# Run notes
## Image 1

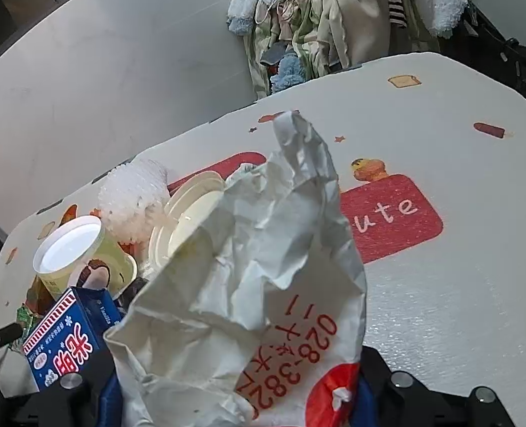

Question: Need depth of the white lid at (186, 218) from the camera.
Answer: 26.7 centimeters.

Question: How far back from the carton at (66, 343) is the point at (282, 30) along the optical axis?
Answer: 66.3 centimeters.

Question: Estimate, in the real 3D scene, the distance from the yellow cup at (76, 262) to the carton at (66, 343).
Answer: 6.0 centimeters.

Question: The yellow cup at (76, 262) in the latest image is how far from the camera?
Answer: 19.1 centimeters.

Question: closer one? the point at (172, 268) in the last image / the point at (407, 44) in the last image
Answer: The point at (172, 268) in the last image.

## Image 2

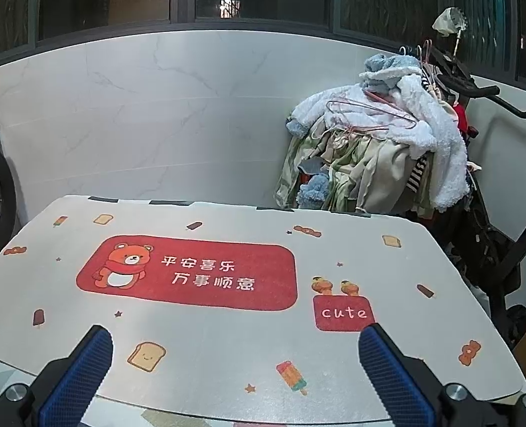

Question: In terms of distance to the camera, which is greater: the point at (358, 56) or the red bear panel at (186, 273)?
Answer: The point at (358, 56).

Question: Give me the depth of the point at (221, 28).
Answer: 112.5 centimeters.

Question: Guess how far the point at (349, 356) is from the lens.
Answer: 36.4 centimeters.

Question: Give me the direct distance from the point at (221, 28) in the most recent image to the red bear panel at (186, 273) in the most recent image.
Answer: 108.3 centimeters.

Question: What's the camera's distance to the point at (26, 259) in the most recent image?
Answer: 48.5 centimeters.

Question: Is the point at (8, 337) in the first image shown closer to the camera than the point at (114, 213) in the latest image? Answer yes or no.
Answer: Yes.

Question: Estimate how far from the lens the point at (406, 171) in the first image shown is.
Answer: 24.9 centimeters.

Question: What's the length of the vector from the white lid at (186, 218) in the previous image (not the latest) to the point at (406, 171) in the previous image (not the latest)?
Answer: 19.9 centimeters.

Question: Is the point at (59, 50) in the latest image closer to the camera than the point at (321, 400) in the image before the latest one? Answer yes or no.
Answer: No.

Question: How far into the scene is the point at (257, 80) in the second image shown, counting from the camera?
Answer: 125.2 centimeters.

